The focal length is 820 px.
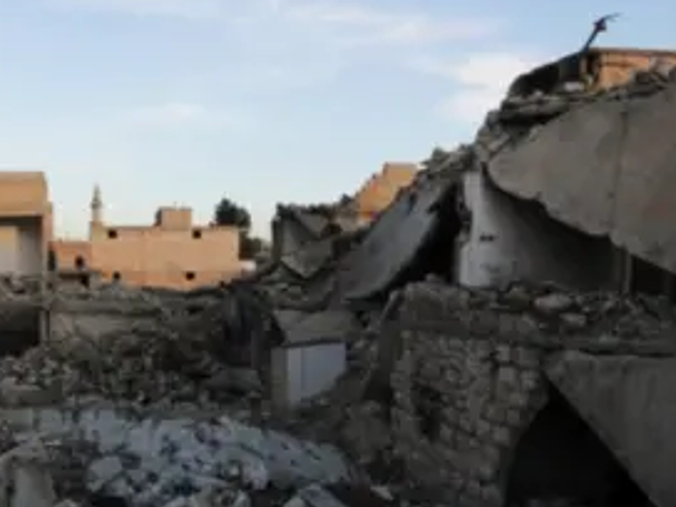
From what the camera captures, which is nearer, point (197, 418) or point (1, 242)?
point (197, 418)

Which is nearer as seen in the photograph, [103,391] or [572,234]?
[572,234]

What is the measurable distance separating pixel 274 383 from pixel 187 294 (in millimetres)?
9124

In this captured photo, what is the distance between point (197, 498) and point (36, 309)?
502 inches

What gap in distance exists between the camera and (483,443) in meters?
6.31

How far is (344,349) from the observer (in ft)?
30.0

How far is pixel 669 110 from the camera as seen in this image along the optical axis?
22.2ft

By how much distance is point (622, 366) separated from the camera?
226 inches

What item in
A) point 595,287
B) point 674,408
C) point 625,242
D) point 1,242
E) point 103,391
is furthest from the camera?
point 1,242

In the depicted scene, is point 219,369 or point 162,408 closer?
point 162,408

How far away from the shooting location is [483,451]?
20.6 ft

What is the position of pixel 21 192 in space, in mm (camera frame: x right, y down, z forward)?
(-9019, -1803, 22643)

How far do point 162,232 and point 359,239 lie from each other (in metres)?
15.4

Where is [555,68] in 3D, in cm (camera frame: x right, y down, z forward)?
(283, -244, 1244)

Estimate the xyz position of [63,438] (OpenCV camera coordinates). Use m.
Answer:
(-2.24, 1.51, 6.36)

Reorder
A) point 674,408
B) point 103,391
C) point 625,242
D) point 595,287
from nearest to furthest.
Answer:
1. point 674,408
2. point 625,242
3. point 595,287
4. point 103,391

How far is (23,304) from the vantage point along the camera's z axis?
1666cm

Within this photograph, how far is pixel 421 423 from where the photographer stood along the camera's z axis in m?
7.07

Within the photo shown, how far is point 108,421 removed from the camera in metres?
7.19

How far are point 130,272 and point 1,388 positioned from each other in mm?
16789

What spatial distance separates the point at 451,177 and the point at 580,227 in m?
1.87

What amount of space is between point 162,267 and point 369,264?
16570mm

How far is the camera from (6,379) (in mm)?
10599
